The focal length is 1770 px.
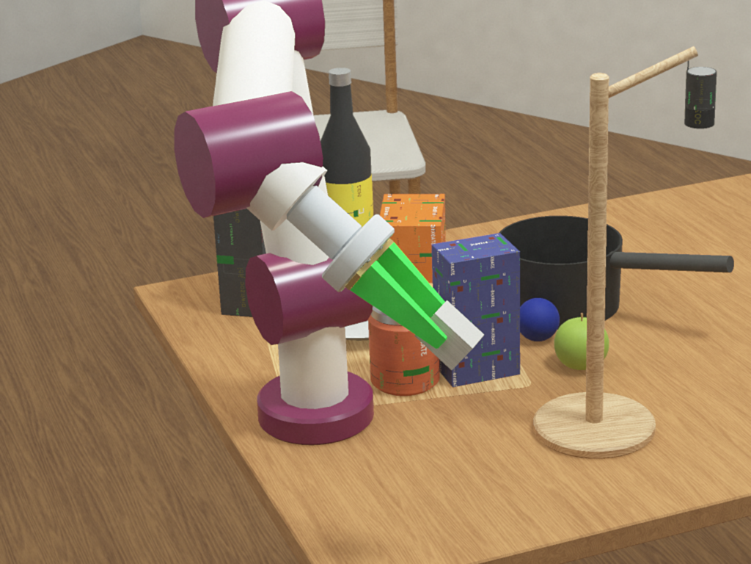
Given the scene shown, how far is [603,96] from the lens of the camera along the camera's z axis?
1.918m

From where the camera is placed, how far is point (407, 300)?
1744mm

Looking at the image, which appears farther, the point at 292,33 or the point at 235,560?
the point at 235,560

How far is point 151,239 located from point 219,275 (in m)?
2.505

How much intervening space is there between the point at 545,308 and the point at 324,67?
4006 mm

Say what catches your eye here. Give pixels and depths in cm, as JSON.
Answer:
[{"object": "ball", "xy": [538, 319], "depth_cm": 228.3}, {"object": "block", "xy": [455, 335], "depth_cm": 175.0}]

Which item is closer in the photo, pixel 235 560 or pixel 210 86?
pixel 235 560

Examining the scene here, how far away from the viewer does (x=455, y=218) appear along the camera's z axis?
4.931m

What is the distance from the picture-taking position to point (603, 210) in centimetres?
197.4

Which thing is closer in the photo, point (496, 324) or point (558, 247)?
point (496, 324)

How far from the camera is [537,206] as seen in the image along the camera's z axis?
16.364 ft

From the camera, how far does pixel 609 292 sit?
2355 mm

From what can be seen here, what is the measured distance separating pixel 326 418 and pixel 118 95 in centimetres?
414.4

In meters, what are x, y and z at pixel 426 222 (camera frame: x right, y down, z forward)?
(0.071, -0.082, 2.471)

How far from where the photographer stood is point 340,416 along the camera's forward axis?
2.080 m

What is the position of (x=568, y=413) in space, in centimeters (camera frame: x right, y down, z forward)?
(22.9, 15.7, 210.6)

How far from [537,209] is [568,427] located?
9.591 ft

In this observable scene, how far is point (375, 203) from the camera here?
16.580ft
